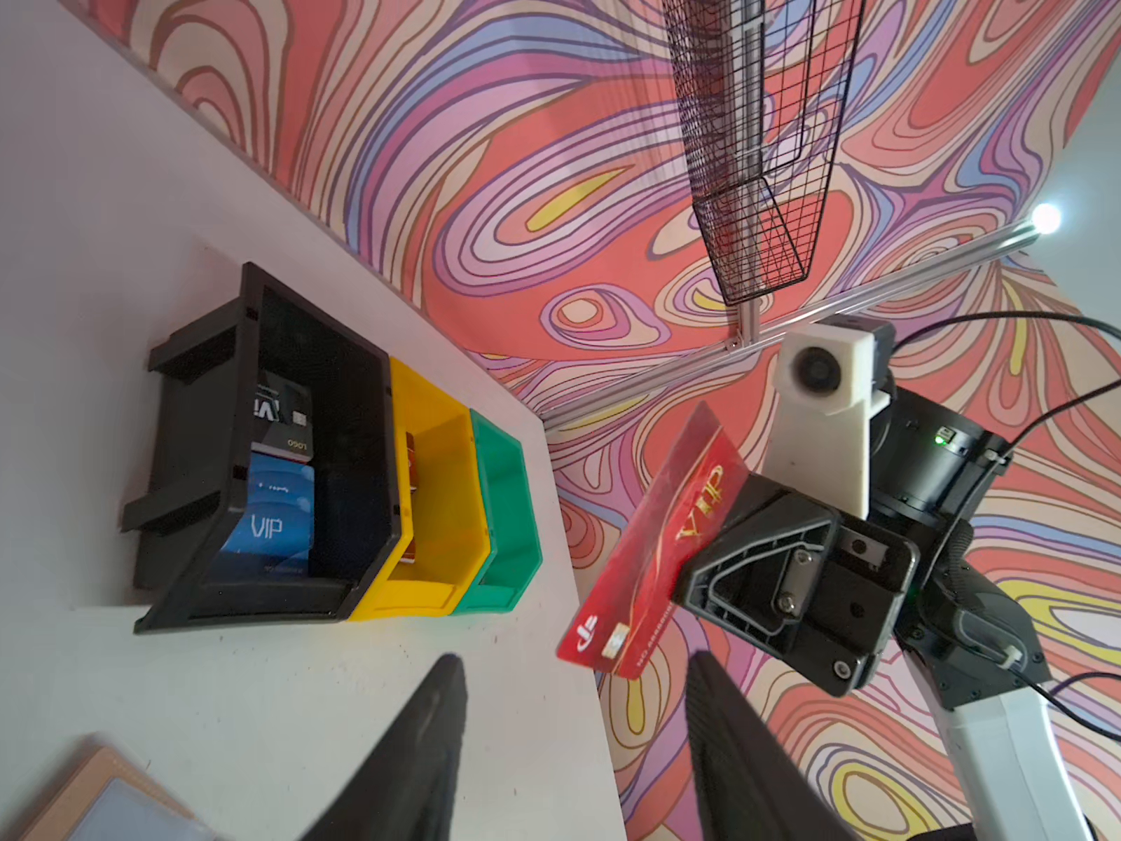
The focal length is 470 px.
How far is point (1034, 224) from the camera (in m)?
0.808
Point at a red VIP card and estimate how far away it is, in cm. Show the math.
Pixel: (616, 628)
Edge pixels: (595, 669), (724, 435)
Size in pixels = sqrt((724 - 595)**2 + (669 - 435)**2) = 267 px
Actual size ~ 8.4 cm
Distance = focal length * actual size / size in pixels = 470 * 8.4 / 267 = 14.8 cm
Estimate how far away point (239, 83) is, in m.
0.398
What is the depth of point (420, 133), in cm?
47.4
